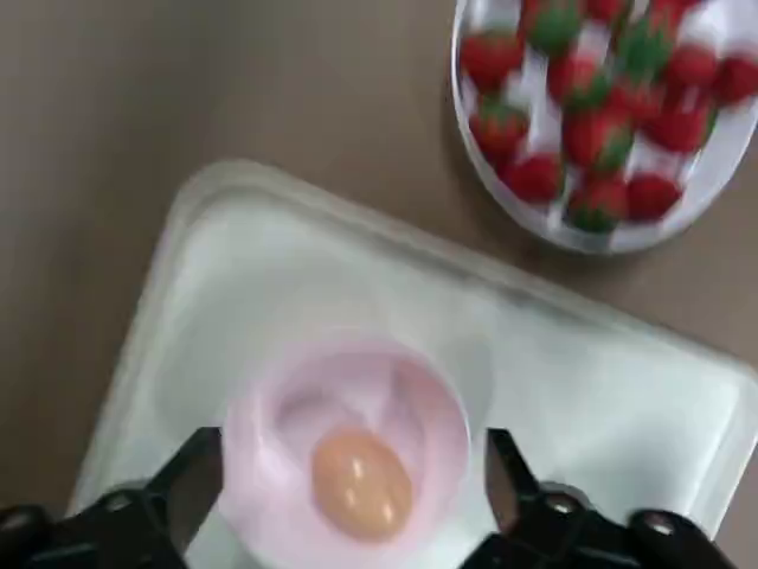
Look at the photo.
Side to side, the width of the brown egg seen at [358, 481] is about six centimetres.
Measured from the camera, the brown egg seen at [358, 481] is twenty-three centimetres away.
